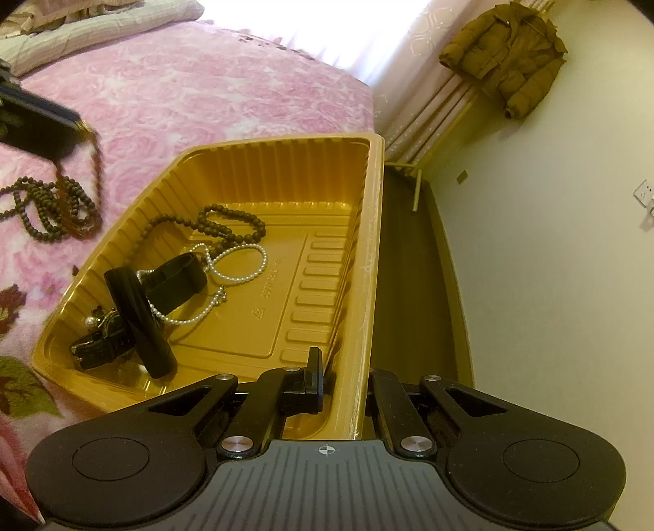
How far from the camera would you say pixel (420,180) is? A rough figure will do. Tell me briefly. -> Looks like 70 in.
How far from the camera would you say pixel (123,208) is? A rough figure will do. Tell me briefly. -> Looks like 10 in.
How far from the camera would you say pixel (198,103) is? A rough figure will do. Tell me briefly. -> Looks like 18 in.
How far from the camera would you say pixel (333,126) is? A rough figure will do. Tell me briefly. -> Looks like 24 in.
